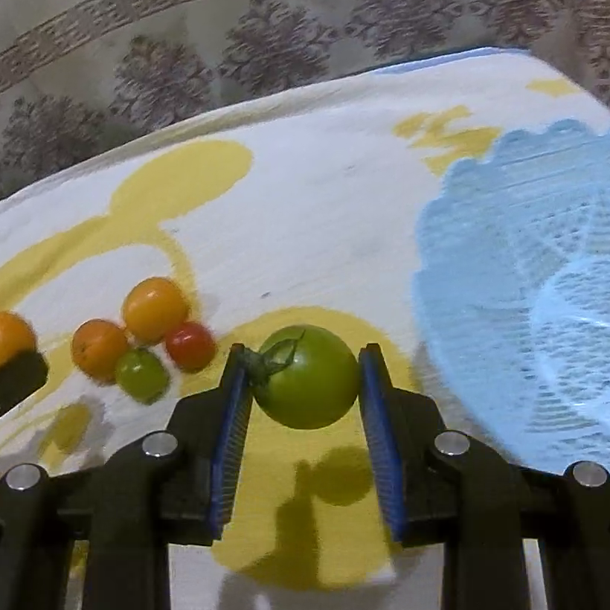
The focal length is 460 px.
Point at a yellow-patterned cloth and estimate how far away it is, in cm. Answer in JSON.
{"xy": [352, 204], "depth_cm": 31.2}
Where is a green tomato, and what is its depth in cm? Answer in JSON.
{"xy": [307, 386], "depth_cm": 11.2}
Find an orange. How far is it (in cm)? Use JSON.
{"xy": [2, 339], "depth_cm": 17.3}
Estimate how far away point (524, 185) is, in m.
0.224
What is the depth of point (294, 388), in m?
0.112
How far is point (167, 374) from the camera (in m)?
0.248
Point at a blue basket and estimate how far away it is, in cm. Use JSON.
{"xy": [486, 233], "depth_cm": 21.2}
